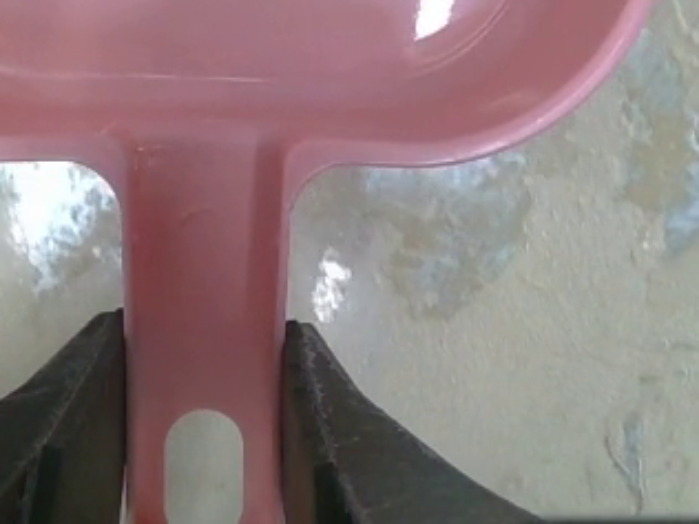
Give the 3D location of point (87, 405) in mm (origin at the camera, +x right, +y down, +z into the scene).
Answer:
(-31, 17, 100)

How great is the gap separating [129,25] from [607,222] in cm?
11.0

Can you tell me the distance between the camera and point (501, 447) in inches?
8.78

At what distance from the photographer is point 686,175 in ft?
0.62

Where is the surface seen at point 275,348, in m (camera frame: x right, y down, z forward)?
(-0.012, 0.014, 0.139)

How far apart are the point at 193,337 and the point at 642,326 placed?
0.382 feet

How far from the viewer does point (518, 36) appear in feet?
0.52

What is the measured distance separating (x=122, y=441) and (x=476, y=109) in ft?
0.26

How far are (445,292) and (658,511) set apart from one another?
0.09 metres

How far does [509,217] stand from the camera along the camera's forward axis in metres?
0.19

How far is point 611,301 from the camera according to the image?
204mm

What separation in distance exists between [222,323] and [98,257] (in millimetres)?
63

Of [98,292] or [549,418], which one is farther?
[549,418]

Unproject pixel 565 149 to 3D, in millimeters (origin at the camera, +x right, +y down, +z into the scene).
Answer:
(45, -24, 184)

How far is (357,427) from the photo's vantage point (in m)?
0.10

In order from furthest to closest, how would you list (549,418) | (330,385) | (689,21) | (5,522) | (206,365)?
1. (549,418)
2. (689,21)
3. (206,365)
4. (330,385)
5. (5,522)

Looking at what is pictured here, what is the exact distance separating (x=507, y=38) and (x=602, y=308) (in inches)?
2.94

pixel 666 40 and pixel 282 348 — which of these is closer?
pixel 282 348

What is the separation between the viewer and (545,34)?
15.3 centimetres

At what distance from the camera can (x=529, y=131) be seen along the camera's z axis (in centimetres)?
13.0

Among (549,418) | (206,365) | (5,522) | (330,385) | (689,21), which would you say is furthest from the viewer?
(549,418)

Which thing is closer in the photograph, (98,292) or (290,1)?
(290,1)

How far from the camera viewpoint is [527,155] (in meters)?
0.18
